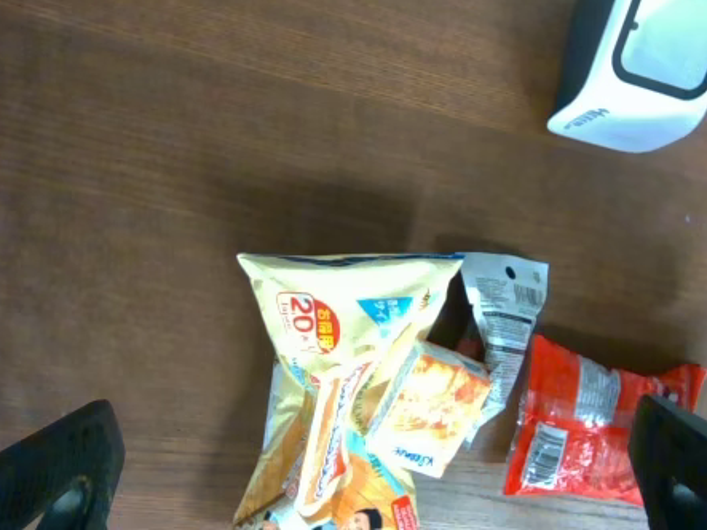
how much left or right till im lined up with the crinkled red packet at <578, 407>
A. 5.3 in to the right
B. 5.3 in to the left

A

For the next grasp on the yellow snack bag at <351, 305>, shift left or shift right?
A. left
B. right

A

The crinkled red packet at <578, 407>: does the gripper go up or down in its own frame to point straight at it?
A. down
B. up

A

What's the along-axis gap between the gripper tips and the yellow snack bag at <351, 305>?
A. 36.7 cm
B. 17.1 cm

B

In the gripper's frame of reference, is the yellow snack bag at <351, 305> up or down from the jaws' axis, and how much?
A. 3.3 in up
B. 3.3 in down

B

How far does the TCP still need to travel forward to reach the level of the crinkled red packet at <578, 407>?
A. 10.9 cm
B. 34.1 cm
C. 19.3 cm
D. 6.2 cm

C

